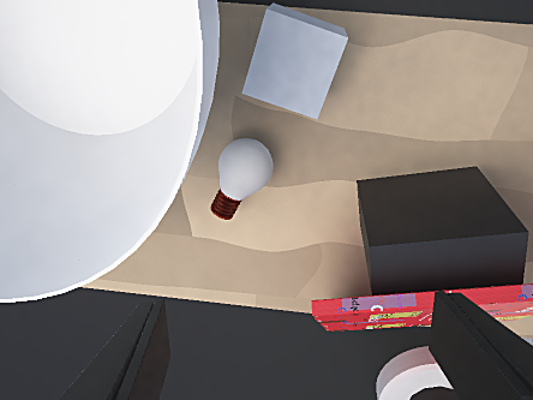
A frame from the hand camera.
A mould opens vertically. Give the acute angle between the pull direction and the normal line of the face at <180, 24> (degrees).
0°
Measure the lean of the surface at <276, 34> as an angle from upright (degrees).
90°
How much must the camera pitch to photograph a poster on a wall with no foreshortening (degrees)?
65°
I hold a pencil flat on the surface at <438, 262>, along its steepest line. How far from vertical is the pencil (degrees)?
90°
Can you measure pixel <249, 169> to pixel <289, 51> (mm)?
73 mm
